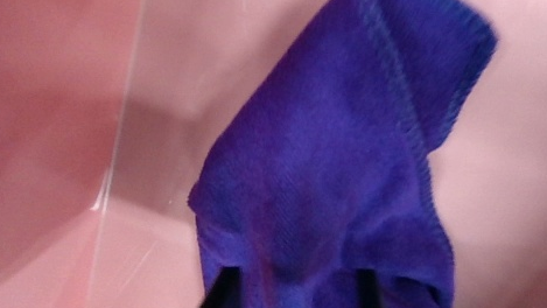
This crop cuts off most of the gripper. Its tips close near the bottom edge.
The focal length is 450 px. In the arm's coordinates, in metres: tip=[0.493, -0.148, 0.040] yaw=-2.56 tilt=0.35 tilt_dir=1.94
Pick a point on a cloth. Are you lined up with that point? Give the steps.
Cloth: at (345, 235)
Where the gripper would land: (303, 278)
Gap right in the picture: about 0.015 m
Gap up in the picture: about 0.009 m
Picture right, in the arm's axes = (cos(yaw), sin(yaw)) = (cos(-2.56), sin(-2.56)) = (-0.836, -0.549)
Picture up, in the arm's axes = (-sin(yaw), cos(yaw)) = (0.549, -0.836)
Move = gap right * picture right + gap up * picture up = 0.015 * (-0.836, -0.549) + 0.009 * (0.549, -0.836) = (-0.008, -0.016) m
Target = tip + move = (0.493, -0.148) + (-0.008, -0.016) = (0.485, -0.164) m
Distance to move = sqrt((-0.008)^2 + (-0.016)^2) = 0.018 m
Lined up (within 0.02 m)? 0.018 < 0.02, so yes
